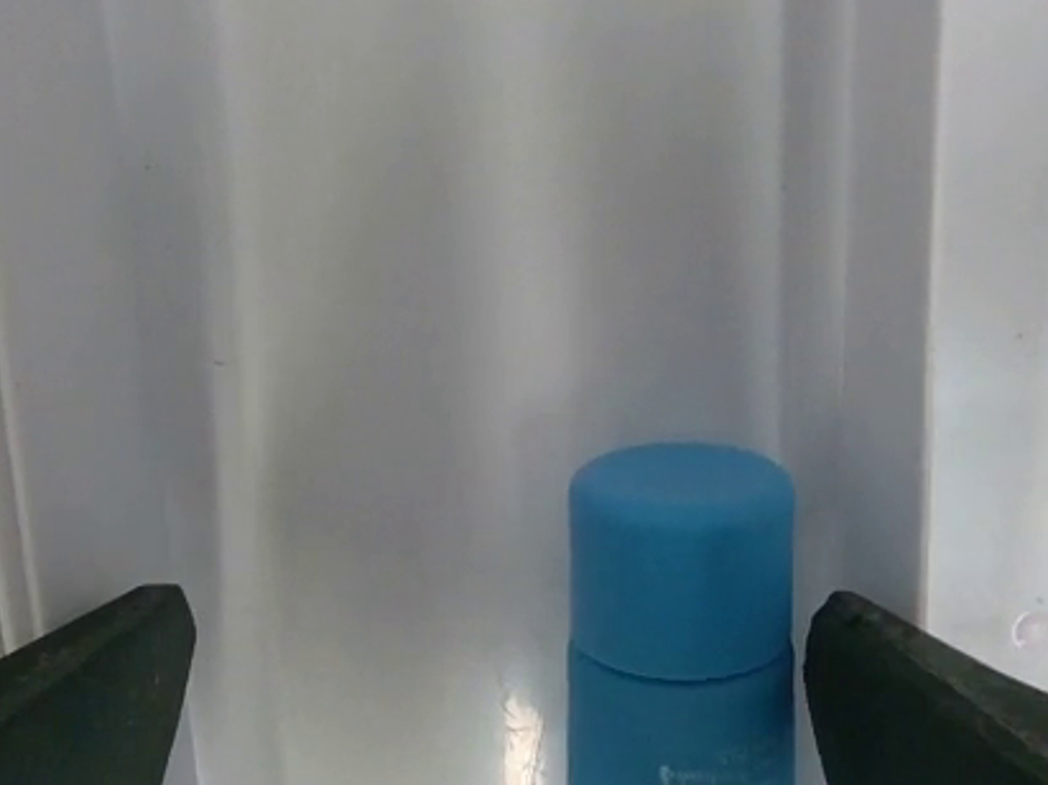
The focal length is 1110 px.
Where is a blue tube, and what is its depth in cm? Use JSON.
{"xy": [676, 505], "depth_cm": 12.6}
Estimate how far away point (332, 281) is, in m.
0.152
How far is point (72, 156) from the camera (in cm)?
14.9
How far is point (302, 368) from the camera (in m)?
0.156
